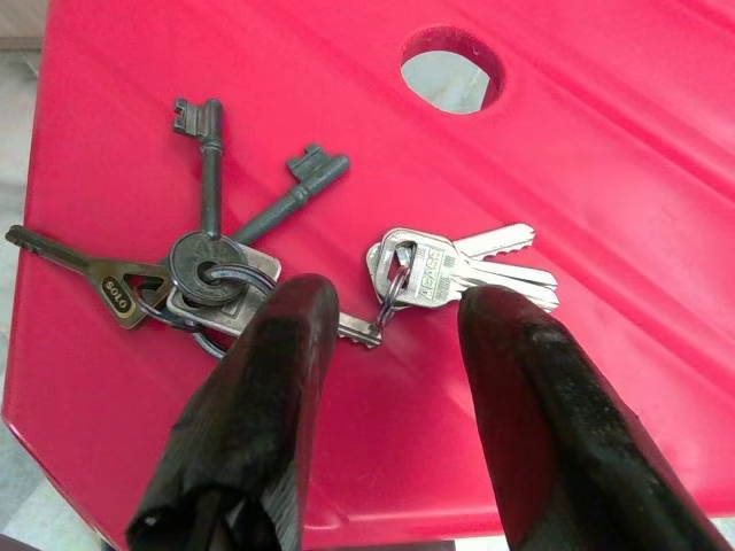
Query: Which lies at the greater depth: the spot at (x=574, y=356) or the spot at (x=222, y=77)?
Result: Looks like the spot at (x=222, y=77).
Query: What distance is the spot at (x=663, y=131) from the camera at in cm?
Result: Maybe 14.0 cm.
Query: How far is the spot at (x=565, y=185) from me, looking through this camera in cm?
Result: About 13.5 cm.
Query: Tell me the distance from the camera to the spot at (x=679, y=248). Report lengths in cm.
Result: Depth: 12.8 cm.
